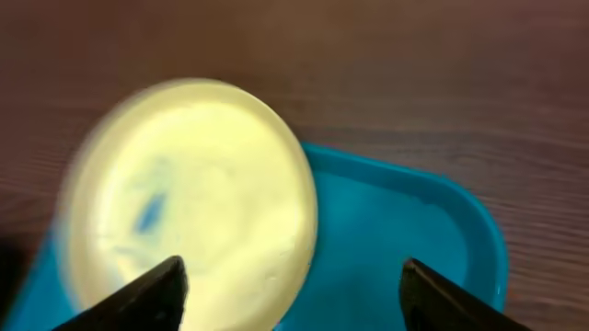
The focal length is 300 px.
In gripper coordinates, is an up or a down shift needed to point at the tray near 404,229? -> It's down.
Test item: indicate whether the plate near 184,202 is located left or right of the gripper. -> Should be left.
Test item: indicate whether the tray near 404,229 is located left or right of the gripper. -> Should be right.
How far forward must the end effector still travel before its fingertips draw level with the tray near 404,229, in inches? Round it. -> 3 in or so.
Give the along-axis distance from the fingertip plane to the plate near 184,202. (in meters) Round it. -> 0.12 m along the approach axis.
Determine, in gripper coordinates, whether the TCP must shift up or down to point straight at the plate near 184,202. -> It's down in the gripper's frame.
